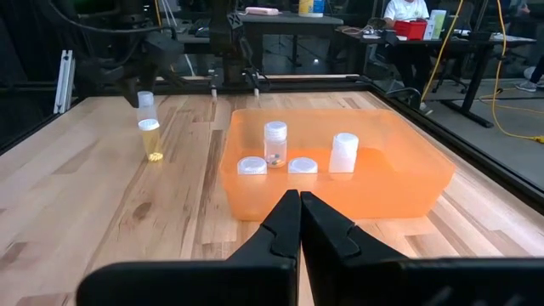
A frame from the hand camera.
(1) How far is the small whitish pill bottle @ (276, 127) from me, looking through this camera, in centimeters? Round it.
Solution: 37
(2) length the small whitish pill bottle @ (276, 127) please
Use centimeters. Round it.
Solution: 7
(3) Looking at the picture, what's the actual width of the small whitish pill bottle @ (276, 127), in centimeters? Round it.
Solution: 3
